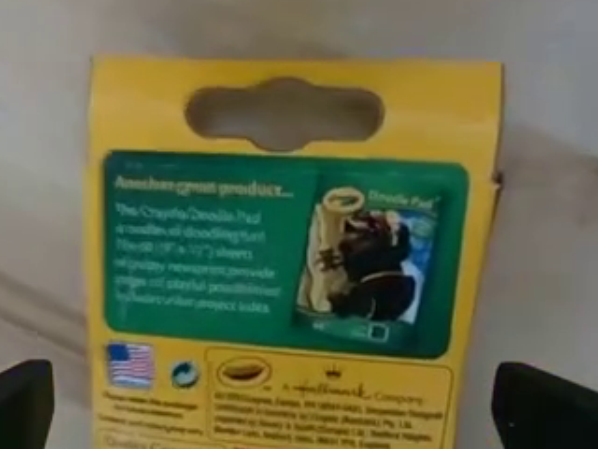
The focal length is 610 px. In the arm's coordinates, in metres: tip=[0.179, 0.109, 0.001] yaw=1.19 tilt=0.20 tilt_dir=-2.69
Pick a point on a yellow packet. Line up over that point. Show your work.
Yellow packet: at (284, 262)
Going straight down, the gripper lands at: (276, 384)
Offset right in the picture ~ 0.001 m
Offset up in the picture ~ 0.023 m
Picture right, in the arm's axes = (cos(yaw), sin(yaw)) = (cos(1.19), sin(1.19)) = (0.372, 0.928)
Picture up, in the arm's axes = (-sin(yaw), cos(yaw)) = (-0.928, 0.372)
Move = offset right * picture right + offset up * picture up = 0.001 * (0.372, 0.928) + 0.023 * (-0.928, 0.372) = (-0.021, 0.009) m
Target = tip + move = (0.179, 0.109) + (-0.021, 0.009) = (0.158, 0.118) m
Length of the move = sqrt((-0.021)**2 + 0.009**2) = 0.023 m
Lined up already (within 0.02 m)? 0.023 >= 0.02, so no
